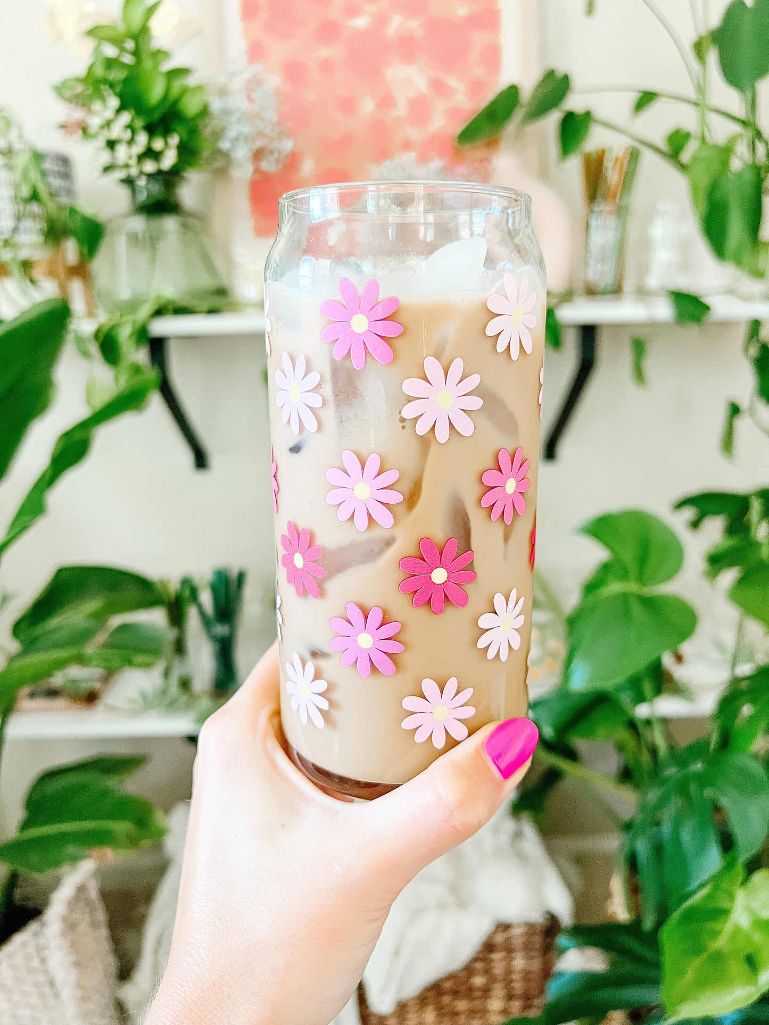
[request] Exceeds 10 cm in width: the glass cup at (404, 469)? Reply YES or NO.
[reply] NO.
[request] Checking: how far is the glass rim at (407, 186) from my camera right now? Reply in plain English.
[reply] Somewhere near 21.4 cm.
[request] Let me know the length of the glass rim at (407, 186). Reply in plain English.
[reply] My estimate is 6.1 cm.
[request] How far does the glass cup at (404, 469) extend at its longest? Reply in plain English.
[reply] About 14.9 cm, I think.
